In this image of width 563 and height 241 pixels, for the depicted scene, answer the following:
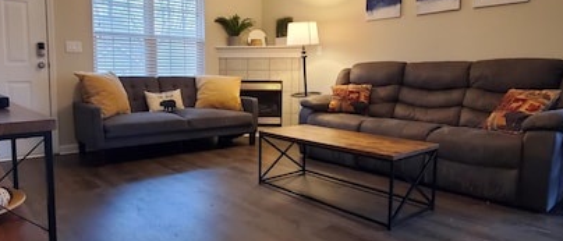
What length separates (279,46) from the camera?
5073 millimetres

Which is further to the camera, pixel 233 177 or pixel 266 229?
pixel 233 177

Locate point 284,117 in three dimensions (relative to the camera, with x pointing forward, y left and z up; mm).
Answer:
(5213, -23, 40)

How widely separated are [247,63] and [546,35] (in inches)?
121

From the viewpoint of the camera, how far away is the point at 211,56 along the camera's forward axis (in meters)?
5.16

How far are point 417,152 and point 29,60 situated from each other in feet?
11.6

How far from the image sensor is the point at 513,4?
11.7 feet

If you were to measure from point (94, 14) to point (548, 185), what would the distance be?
4.15 metres

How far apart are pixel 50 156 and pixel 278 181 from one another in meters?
2.30

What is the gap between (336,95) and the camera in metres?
4.07

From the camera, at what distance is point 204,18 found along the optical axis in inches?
198

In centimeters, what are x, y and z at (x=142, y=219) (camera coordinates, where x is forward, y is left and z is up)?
(229, 83, -59)

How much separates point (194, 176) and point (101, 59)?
1.93 metres

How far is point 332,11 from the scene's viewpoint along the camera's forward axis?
189 inches

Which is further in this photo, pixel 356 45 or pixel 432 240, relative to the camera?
pixel 356 45

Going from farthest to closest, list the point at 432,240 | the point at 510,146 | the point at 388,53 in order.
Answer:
the point at 388,53
the point at 510,146
the point at 432,240

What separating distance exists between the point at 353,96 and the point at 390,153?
1745 mm

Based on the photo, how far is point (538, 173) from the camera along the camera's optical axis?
267 centimetres

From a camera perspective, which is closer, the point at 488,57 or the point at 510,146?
the point at 510,146

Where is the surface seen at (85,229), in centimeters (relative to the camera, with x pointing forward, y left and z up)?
(211, 109, -61)

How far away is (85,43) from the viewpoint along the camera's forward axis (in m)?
3.96

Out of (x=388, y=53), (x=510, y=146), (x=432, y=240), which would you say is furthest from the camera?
(x=388, y=53)

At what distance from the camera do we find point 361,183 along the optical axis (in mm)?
3221
